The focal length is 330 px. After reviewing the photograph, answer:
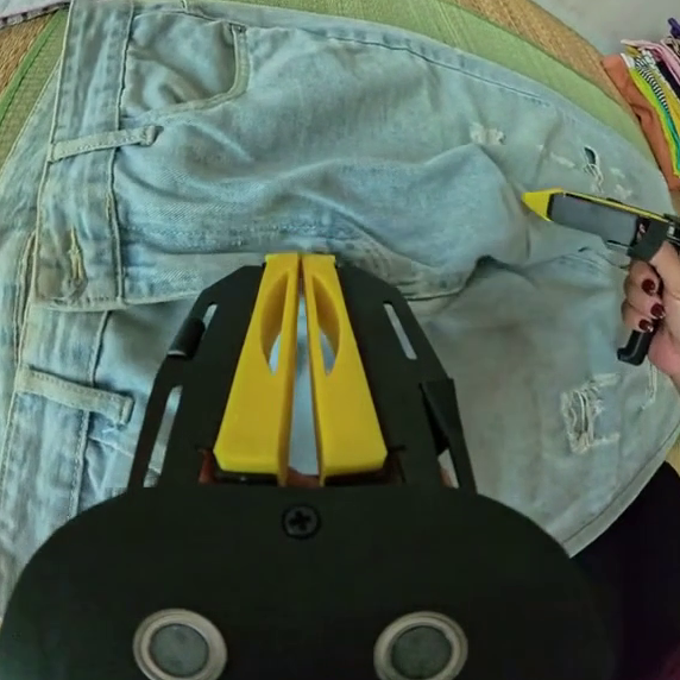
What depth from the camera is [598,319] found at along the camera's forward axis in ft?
1.395

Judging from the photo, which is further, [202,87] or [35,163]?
[202,87]

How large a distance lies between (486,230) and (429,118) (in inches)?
7.37

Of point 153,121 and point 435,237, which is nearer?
point 153,121

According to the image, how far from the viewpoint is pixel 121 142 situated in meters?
0.202

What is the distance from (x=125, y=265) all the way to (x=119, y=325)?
1.77 inches

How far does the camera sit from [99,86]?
20.1cm

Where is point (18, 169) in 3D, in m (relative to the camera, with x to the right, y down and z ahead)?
(-0.298, -0.142, 0.188)

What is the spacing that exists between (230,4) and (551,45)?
2.999 ft

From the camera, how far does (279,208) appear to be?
24.9 centimetres

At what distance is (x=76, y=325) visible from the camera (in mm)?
198

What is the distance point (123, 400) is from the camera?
209 mm

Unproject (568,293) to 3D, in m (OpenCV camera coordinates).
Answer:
(0.312, -0.048, 0.397)

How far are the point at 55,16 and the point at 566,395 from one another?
34.32 inches

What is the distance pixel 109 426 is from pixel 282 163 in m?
0.257

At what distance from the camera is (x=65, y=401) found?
197 mm

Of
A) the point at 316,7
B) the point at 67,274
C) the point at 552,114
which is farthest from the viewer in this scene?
the point at 552,114

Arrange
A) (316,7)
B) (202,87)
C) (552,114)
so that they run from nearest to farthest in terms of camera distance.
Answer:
1. (202,87)
2. (316,7)
3. (552,114)

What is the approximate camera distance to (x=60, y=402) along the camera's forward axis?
195 mm

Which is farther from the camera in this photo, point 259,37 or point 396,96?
point 396,96

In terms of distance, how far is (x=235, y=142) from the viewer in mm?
235

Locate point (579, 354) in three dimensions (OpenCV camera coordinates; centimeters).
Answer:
(34.1, 3.7, 41.7)

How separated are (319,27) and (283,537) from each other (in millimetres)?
494
